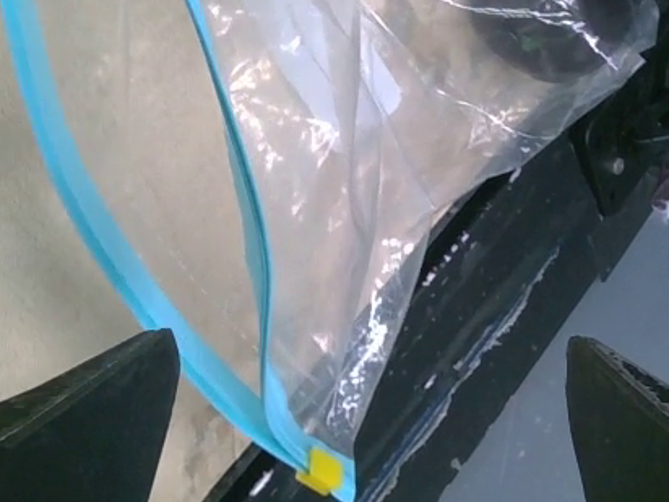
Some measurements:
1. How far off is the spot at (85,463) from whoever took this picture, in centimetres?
10.9 centimetres
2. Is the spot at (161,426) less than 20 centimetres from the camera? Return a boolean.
true
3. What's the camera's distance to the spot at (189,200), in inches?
9.0 inches
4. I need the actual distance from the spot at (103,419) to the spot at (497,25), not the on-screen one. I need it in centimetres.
23.3 centimetres
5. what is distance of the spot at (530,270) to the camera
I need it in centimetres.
36.4 centimetres
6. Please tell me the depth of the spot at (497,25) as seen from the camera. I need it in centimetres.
28.5 centimetres
